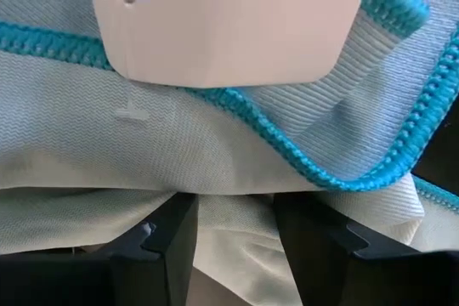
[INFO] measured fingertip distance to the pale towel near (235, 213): 0.7 cm
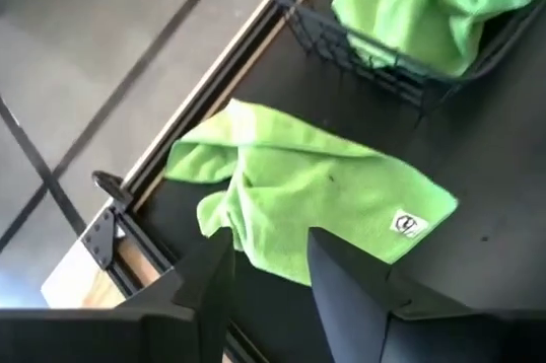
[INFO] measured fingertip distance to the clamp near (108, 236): 37.3 cm
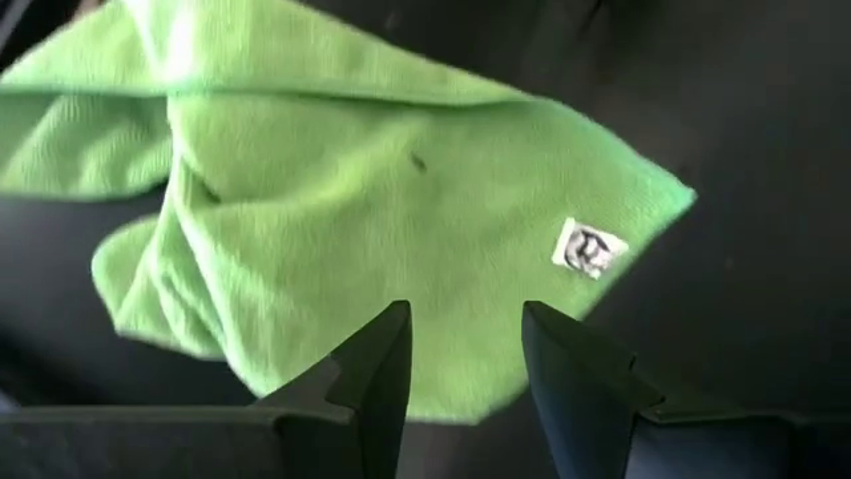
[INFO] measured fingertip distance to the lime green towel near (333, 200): 8.4 cm
